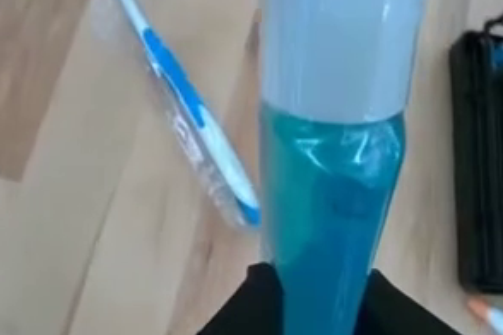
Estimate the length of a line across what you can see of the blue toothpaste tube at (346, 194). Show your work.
Physical size ≈ 2.0 cm
Endpoints: (261, 189), (393, 197)
Apparent size = √((393 − 261)² + (197 − 189)²) = 132 px
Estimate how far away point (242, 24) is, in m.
0.311
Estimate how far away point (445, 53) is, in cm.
34.1
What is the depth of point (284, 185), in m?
0.080
